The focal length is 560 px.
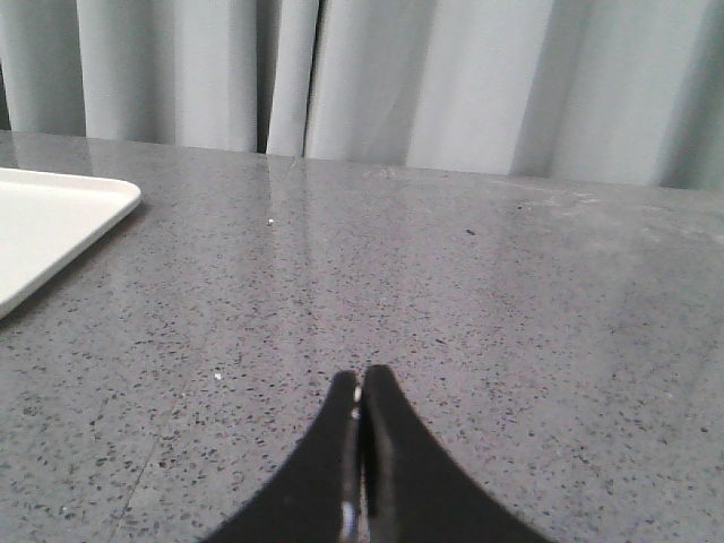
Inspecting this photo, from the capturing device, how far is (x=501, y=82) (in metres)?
0.60

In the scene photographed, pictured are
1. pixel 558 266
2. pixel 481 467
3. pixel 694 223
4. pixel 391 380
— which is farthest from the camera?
pixel 694 223

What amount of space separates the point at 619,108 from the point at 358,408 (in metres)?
0.64

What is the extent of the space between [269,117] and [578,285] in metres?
0.39

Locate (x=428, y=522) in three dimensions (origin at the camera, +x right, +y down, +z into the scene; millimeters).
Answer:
(8, 30, 63)

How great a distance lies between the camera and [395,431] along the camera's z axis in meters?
0.09

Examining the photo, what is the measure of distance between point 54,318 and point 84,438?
9.7 cm

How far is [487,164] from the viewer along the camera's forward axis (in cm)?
64.1

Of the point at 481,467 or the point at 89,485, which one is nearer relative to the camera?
the point at 89,485

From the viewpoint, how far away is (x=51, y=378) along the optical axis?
249mm

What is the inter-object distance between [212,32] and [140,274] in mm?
338

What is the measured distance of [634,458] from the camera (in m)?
0.24

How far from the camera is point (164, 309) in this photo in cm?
30.9

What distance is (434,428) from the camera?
0.24 meters

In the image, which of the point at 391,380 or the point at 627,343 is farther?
the point at 627,343

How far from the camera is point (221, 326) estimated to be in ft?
0.98

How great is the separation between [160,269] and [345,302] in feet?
0.39

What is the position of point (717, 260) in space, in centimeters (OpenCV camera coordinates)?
(28.6, 0.2, 44.8)

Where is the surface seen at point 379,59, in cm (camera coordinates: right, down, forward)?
(2.3, -21.5, 60.4)

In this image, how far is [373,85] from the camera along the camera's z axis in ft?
2.02

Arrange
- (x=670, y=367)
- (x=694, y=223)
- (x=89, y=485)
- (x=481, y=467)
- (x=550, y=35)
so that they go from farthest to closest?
(x=550, y=35) > (x=694, y=223) > (x=670, y=367) > (x=481, y=467) > (x=89, y=485)

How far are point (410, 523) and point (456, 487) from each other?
0.01 metres
